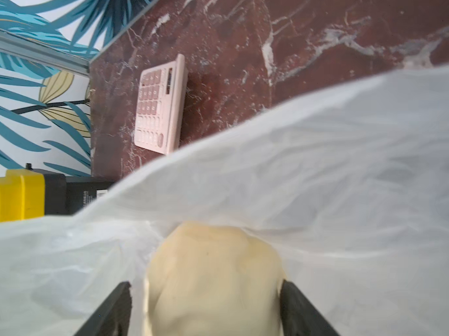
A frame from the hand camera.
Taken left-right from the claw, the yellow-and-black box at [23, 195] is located 10 inches left.
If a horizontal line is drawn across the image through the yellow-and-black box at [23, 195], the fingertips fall below it.
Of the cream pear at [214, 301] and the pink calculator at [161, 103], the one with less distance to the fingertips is the cream pear.
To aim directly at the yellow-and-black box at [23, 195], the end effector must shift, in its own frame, down.
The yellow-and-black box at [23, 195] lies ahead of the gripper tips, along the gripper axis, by 8 inches.
